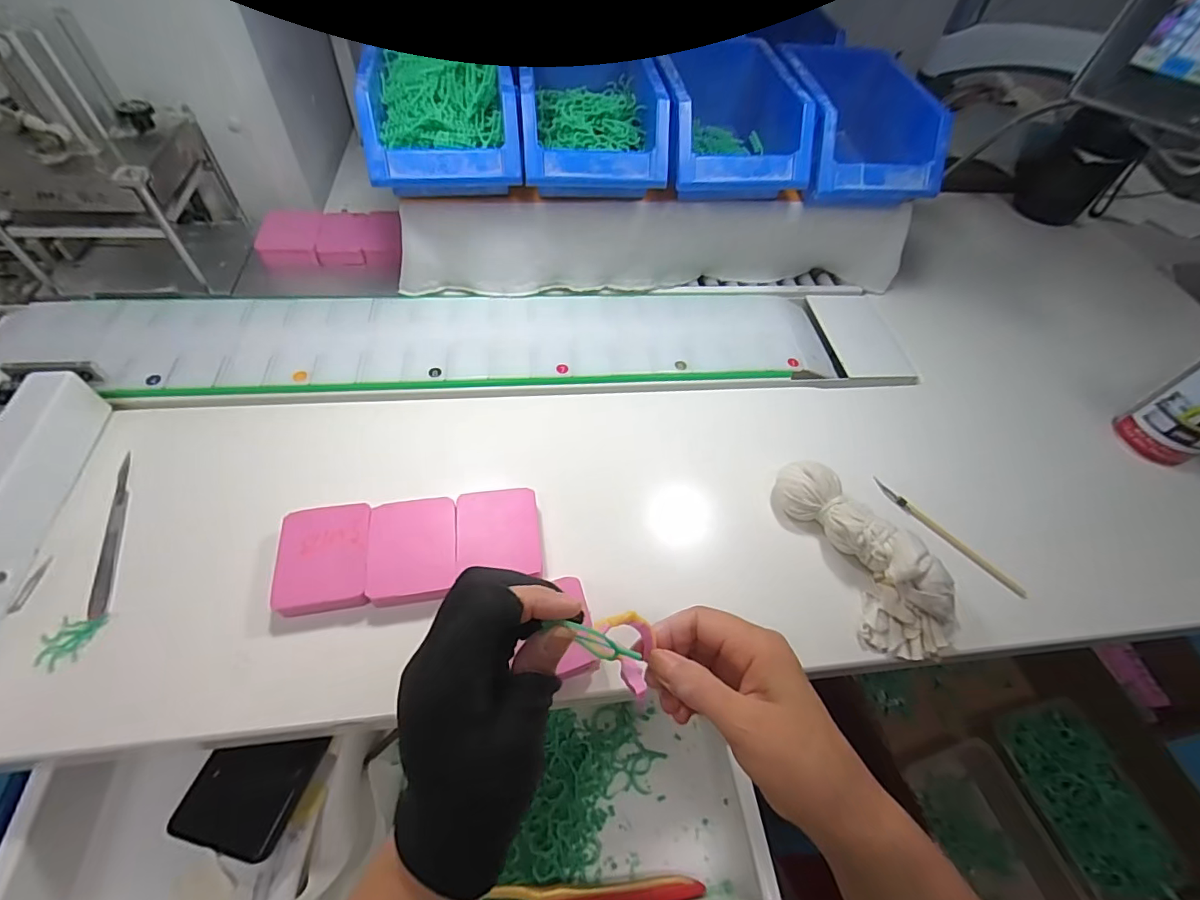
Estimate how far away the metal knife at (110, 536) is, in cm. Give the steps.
Edges: (130, 454), (94, 620)
Physical size parallel to the image plane: about 12.0 cm
Size in the image = sqrt((130 - 94)^2 + (620 - 454)^2) = 170 px
Focal length: about 510 px
Distance = focal length * physical size / size in the image = 510 * 12.0 / 170 = 36.0 cm
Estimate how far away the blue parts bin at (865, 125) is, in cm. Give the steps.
Edges: (778, 48), (937, 194)
Physical size parallel to the image plane: about 21.5 cm
Size in the image = sqrt((937 - 778)^2 + (194 - 48)^2) = 216 px
Distance = focal length * physical size / size in the image = 510 * 21.5 / 216 = 50.8 cm
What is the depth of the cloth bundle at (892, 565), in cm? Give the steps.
Edges: (808, 461), (937, 657)
Physical size parallel to the image plane: about 17.1 cm
Size in the image = sqrt((937 - 808)^2 + (657 - 461)^2) = 235 px
Distance = focal length * physical size / size in the image = 510 * 17.1 / 235 = 37.1 cm
